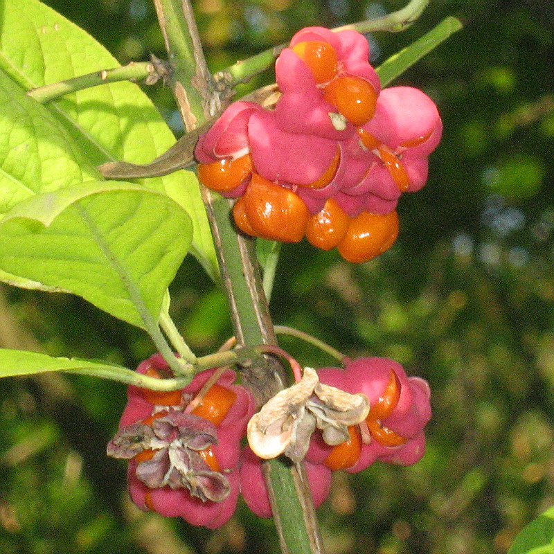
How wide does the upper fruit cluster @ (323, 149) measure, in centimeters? About 2.2 centimeters, judging by the image.
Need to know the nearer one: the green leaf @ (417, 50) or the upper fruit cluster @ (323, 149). That would be the upper fruit cluster.
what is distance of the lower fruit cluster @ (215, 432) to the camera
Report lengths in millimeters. 129 millimeters.
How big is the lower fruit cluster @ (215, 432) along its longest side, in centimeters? 3.5 centimeters, roughly.
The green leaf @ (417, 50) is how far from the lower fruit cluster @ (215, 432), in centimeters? About 5.0 centimeters, straight-line.
